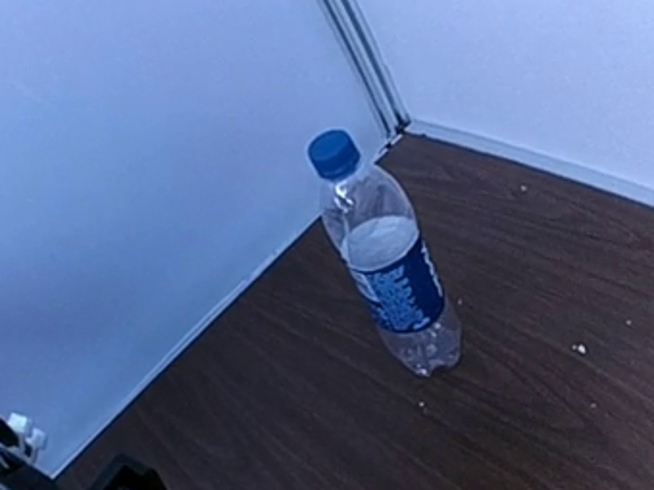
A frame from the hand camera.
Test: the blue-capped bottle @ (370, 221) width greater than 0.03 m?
yes
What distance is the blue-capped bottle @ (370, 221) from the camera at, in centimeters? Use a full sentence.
The blue-capped bottle @ (370, 221) lies at roughly 42.0 cm from the camera.
